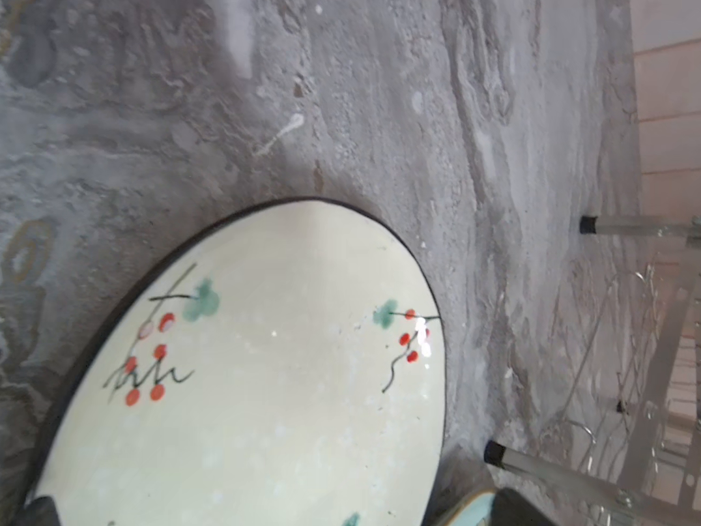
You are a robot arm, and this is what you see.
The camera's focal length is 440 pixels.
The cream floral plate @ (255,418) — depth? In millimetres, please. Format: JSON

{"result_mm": 162}

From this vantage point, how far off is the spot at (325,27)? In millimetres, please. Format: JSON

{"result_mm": 181}

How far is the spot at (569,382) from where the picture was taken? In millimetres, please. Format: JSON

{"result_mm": 458}

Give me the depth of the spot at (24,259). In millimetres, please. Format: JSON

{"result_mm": 102}

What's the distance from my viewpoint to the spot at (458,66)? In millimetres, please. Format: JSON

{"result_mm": 262}

